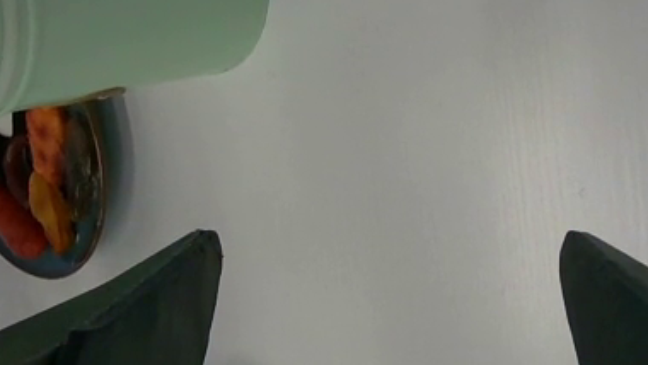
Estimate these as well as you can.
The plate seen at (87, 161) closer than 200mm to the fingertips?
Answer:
no
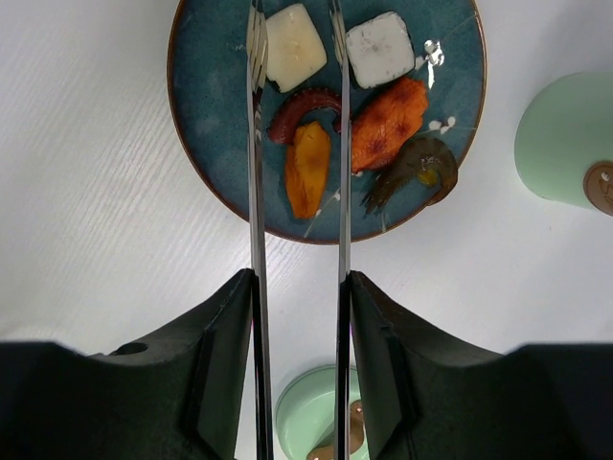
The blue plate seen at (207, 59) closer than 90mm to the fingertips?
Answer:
no
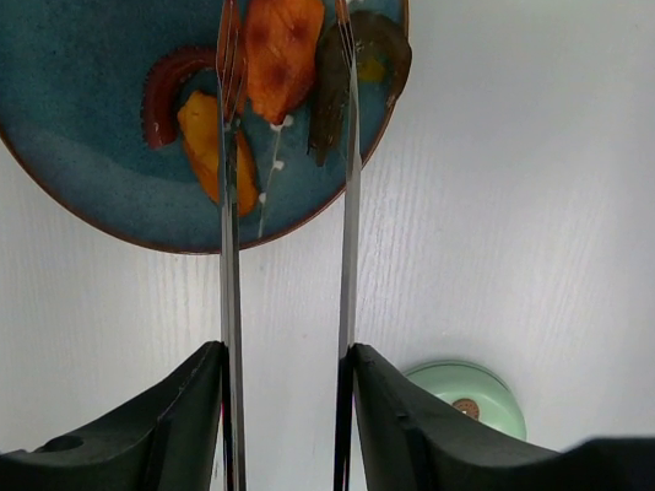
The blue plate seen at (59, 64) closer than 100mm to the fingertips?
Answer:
no
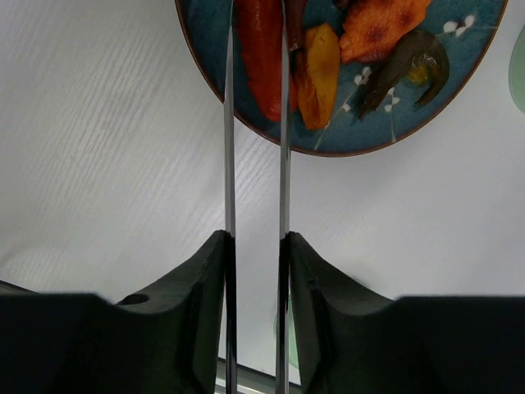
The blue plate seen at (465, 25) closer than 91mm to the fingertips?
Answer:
no
